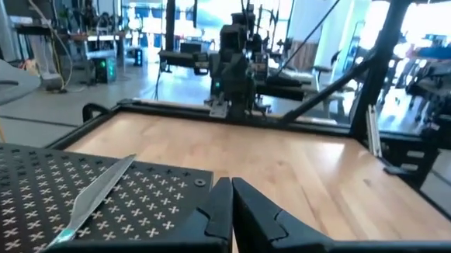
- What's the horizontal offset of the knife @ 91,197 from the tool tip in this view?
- left: 3.5 inches
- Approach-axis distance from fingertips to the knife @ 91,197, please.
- 2.0 inches
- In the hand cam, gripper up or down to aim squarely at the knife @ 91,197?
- down
